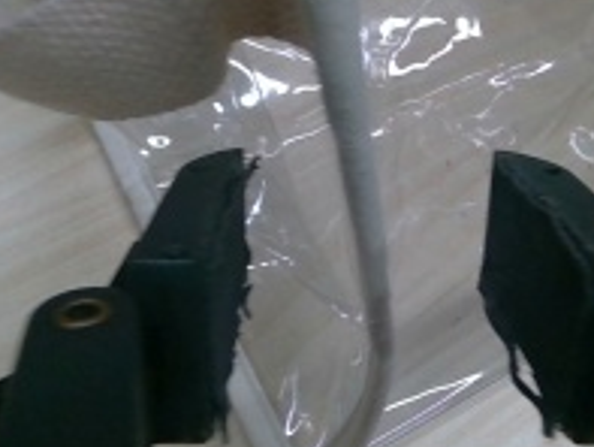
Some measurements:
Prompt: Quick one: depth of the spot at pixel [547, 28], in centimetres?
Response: 26.1 cm.

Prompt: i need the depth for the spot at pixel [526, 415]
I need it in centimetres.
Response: 21.9 cm.

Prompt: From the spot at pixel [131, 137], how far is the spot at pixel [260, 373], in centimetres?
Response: 9.0 cm.

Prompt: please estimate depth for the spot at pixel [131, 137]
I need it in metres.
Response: 0.225 m.

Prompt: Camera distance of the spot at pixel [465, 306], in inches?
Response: 8.9 in.

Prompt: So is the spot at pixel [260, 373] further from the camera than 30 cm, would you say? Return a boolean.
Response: False

